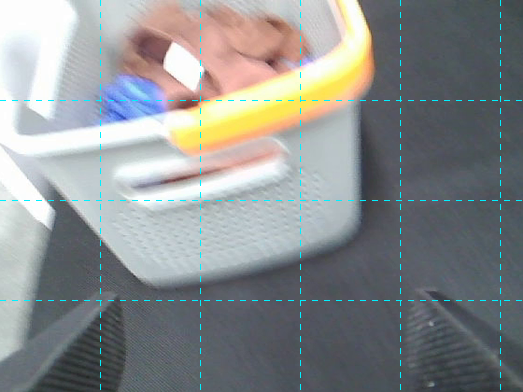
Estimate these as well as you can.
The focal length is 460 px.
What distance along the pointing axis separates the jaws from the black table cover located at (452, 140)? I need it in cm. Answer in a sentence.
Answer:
Measured along the approach axis, the fingertips are short of the black table cover located at (452, 140) by 38.3 centimeters.
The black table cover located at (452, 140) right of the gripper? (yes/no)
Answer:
Yes
